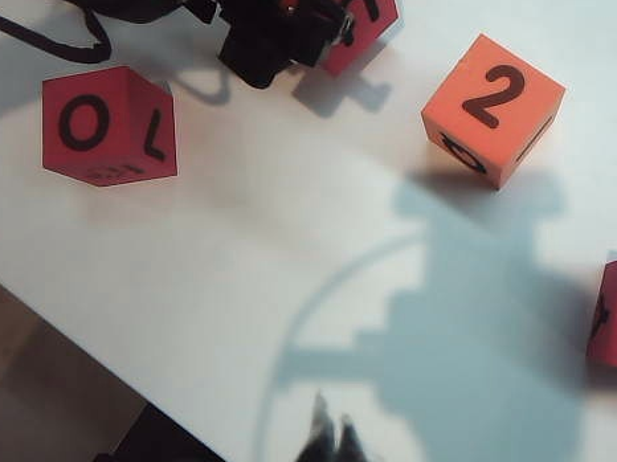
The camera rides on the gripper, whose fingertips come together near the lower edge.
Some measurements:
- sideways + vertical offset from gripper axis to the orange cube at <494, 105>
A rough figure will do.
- It's 5 cm to the right and 3 cm down in the gripper's frame.
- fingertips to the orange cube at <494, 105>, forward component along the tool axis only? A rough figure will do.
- 22 cm more.
